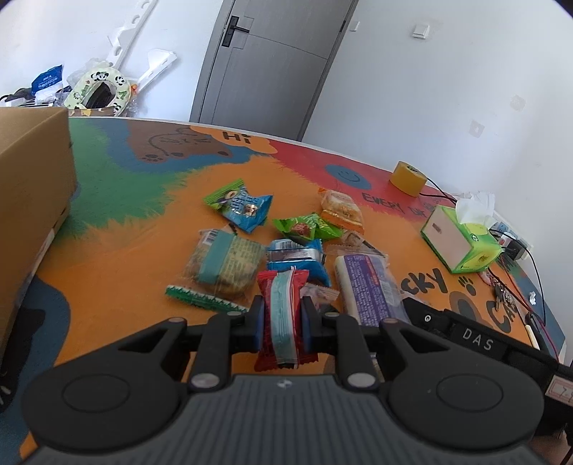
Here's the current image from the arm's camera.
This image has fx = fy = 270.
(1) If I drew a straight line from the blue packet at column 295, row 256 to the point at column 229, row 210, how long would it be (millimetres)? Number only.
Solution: 85
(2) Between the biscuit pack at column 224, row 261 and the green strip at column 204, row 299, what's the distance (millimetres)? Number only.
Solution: 30
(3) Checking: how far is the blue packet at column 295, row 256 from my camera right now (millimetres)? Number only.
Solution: 210
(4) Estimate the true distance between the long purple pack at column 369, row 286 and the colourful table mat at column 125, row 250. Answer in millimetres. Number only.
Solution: 196
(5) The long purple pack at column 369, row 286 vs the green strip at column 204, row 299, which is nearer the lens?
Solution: green strip
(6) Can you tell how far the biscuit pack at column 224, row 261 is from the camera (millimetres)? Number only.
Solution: 184
